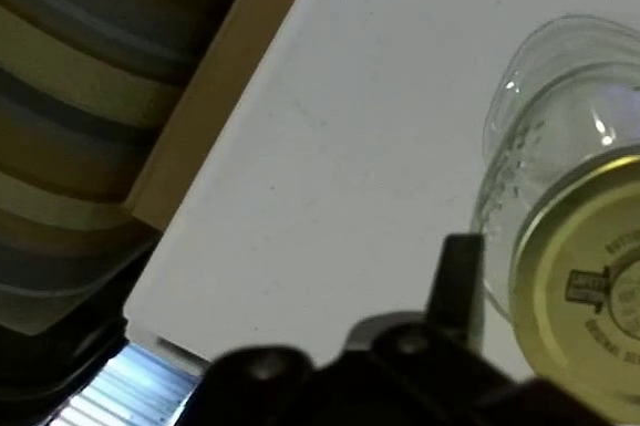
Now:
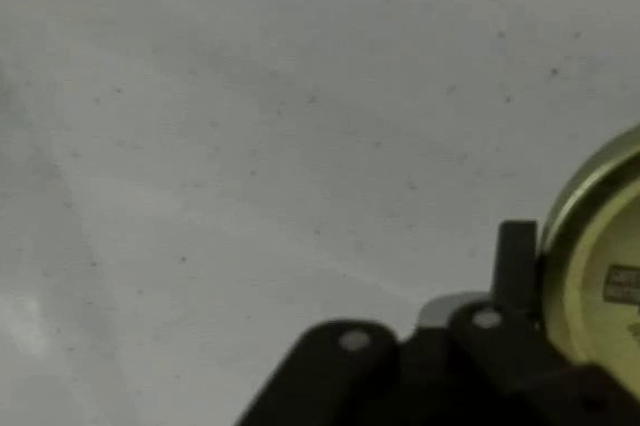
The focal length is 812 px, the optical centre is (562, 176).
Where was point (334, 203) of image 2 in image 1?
out of view
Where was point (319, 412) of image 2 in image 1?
on the gripper
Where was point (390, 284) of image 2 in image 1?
out of view
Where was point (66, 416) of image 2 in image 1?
out of view
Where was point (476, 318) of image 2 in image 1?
on the gripper
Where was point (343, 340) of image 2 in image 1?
on the gripper
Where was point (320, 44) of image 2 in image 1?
out of view
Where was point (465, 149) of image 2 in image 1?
out of view
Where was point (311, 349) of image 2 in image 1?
on the gripper
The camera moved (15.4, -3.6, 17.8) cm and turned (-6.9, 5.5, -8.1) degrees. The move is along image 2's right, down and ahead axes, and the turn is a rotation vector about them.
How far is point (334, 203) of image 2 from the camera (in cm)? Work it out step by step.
Same point in image 1: out of view, so can't triangulate
Estimated depth ≈ 19.5 cm
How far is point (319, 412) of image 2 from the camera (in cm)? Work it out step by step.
Same point in image 1: it moves with the camera, so can't triangulate
Estimated depth ≈ 9.8 cm
